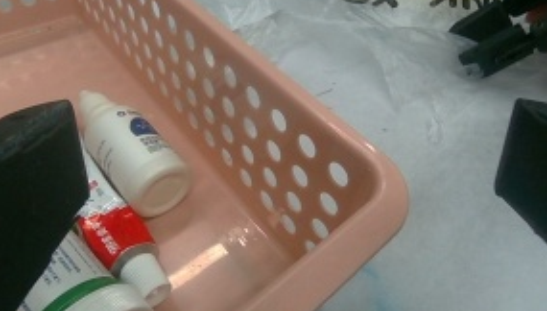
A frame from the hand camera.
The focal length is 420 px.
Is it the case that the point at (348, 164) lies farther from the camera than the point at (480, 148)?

No.

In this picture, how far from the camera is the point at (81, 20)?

29.3 cm.

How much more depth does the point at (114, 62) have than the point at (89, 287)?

13.0 cm.

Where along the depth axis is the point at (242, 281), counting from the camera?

18.0 cm.

